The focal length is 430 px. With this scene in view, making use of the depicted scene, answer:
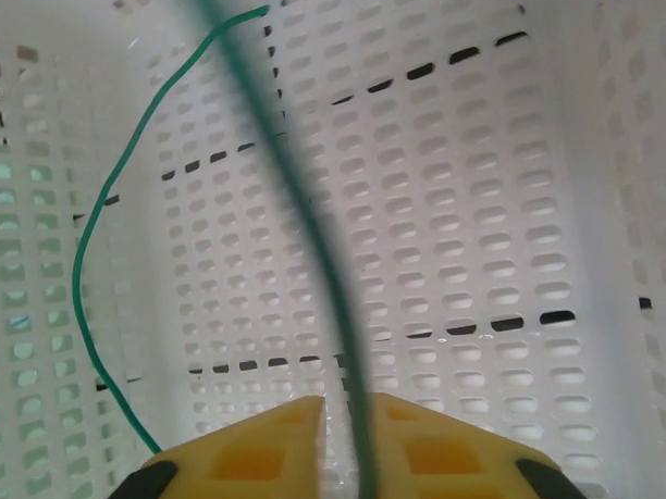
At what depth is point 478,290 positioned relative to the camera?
154mm

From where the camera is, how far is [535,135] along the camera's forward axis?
0.476 feet

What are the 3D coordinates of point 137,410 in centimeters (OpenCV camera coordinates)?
(-9.1, 7.5, 19.9)

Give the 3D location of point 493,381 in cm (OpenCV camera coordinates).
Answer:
(5.7, 4.7, 15.2)

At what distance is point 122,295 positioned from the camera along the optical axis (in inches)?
7.87

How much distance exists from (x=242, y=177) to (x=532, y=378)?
142 mm

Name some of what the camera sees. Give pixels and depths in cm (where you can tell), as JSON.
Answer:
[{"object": "white basket", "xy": [477, 188], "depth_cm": 15.3}, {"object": "green cable", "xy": [303, 198]}]

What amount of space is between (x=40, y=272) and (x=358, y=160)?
140 mm

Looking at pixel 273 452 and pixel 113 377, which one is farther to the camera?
pixel 113 377

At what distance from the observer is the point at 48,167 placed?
0.185 meters

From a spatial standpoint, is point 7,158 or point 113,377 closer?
point 7,158

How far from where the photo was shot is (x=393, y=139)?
0.544ft

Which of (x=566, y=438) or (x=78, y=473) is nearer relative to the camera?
(x=566, y=438)

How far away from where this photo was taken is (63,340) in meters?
0.182

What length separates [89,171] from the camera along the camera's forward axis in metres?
0.197

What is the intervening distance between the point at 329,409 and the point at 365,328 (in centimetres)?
3.9

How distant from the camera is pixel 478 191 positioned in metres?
0.153

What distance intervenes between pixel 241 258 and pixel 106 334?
71mm
